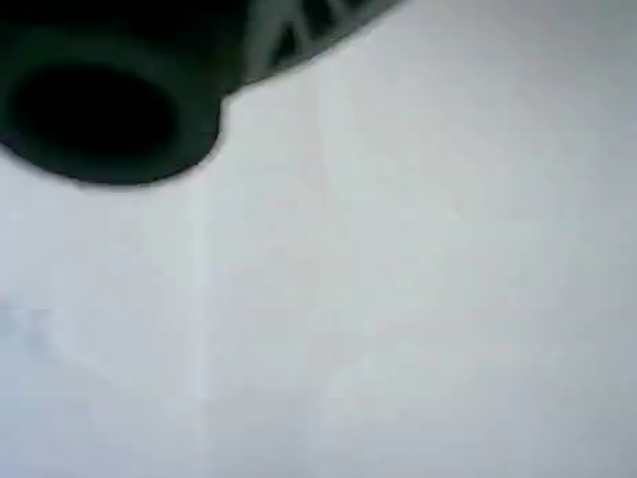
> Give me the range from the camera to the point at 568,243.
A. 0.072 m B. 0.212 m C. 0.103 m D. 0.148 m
B
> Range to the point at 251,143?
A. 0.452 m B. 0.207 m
B
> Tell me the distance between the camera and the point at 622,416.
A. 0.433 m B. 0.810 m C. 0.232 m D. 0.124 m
C
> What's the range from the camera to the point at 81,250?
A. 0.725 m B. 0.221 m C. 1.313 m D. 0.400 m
B
